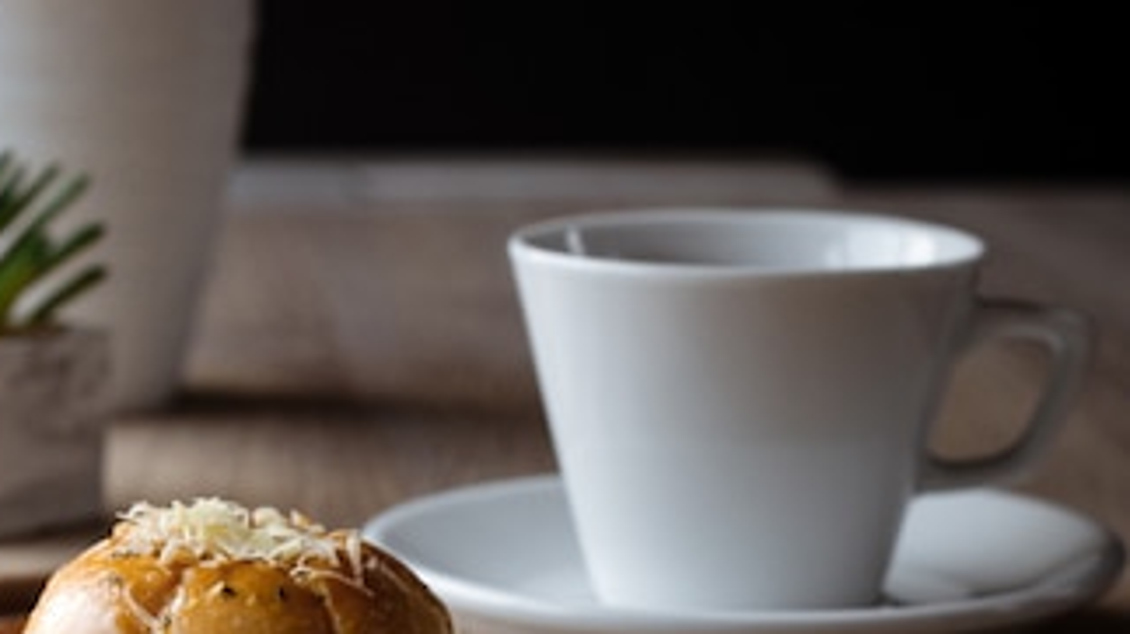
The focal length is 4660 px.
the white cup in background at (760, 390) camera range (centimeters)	101.1
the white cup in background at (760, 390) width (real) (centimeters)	8.8
